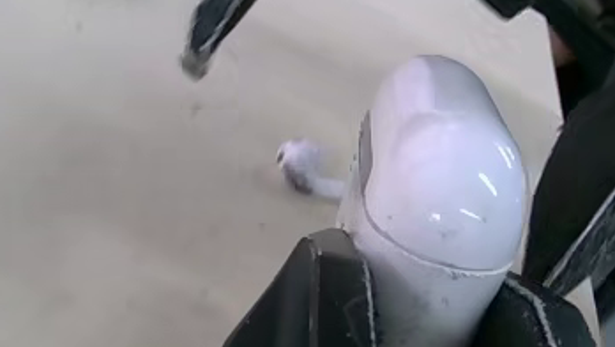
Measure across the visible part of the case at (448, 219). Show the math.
Real span ~ 2.1 cm
Edges: (355, 247), (527, 197)
Span in pixels = sqrt((527 - 355)**2 + (247 - 197)**2) = 179 px
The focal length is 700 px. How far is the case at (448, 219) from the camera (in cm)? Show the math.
Depth = focal length * real span / span in pixels = 700 * 2.1 / 179 = 8.2 cm
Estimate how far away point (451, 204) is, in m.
0.077
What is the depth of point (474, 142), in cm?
8.1
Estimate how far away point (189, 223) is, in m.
0.213
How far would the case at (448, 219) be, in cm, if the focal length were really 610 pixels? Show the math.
Depth = focal length * real span / span in pixels = 610 * 2.1 / 179 = 7.2 cm
